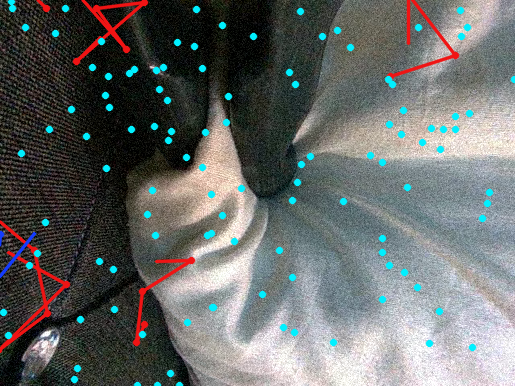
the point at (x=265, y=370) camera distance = 3.2 inches
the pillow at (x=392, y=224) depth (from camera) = 3.4 inches
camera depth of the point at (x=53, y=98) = 3.3 inches
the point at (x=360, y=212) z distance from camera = 3.5 inches
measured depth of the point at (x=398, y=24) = 3.3 inches
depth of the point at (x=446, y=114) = 3.1 inches
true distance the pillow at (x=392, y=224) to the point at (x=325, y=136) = 1.2 inches
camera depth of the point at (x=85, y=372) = 4.2 inches
